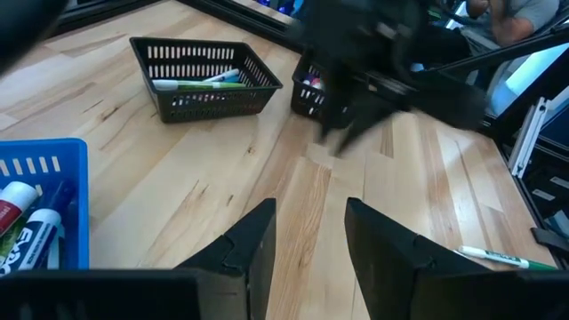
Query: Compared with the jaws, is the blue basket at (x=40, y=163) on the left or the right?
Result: left
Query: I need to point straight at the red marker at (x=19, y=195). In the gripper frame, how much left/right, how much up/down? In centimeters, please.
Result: 18.8cm to the left, 3.0cm down
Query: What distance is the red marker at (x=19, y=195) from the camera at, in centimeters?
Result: 19.0cm
